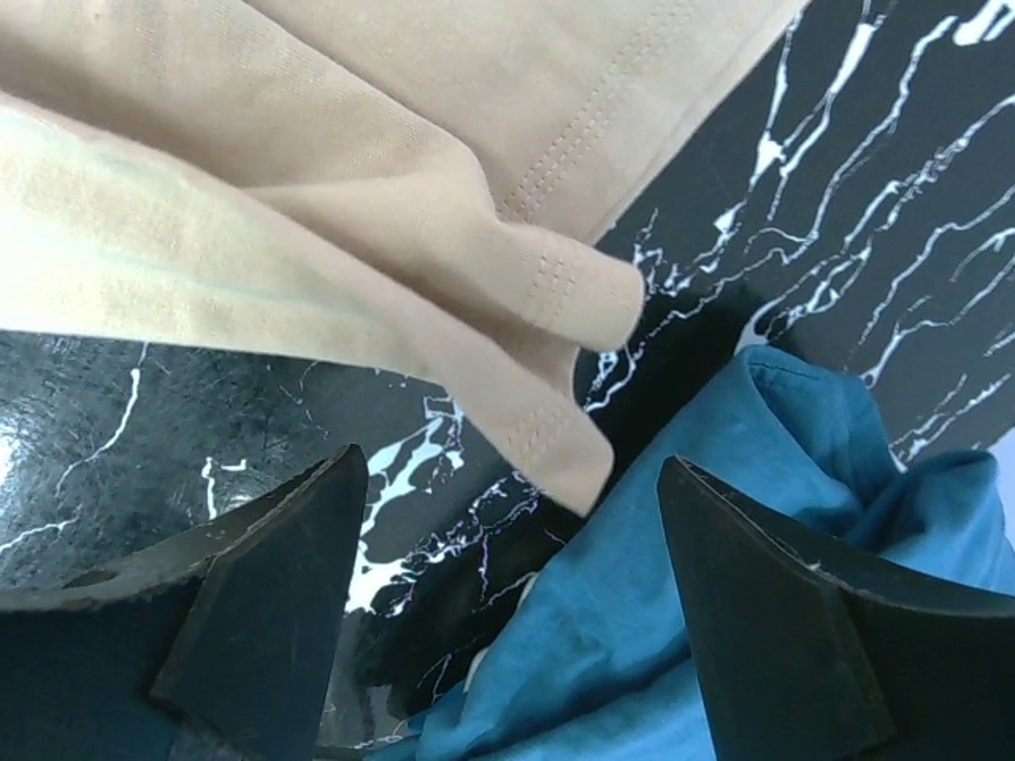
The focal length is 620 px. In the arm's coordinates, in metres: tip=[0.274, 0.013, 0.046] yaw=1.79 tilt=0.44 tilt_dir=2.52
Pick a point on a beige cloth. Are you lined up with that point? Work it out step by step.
Beige cloth: pixel (322, 178)
Spot straight below the gripper: (463, 385)
Error right in the image ~ -0.030 m
Error up in the image ~ 0.064 m
Image right, in the arm's axes = (cos(yaw), sin(yaw)) = (cos(1.79), sin(1.79)) = (-0.217, 0.976)
Image up, in the arm's axes = (-sin(yaw), cos(yaw)) = (-0.976, -0.217)
Move = error right * image right + error up * image up = -0.030 * (-0.217, 0.976) + 0.064 * (-0.976, -0.217) = (-0.056, -0.043) m
Target = tip + move = (0.274, 0.013) + (-0.056, -0.043) = (0.218, -0.030) m
Length of the move = sqrt((-0.056)**2 + (-0.043)**2) = 0.071 m
Lined up (within 0.02 m)? 0.071 >= 0.02, so no
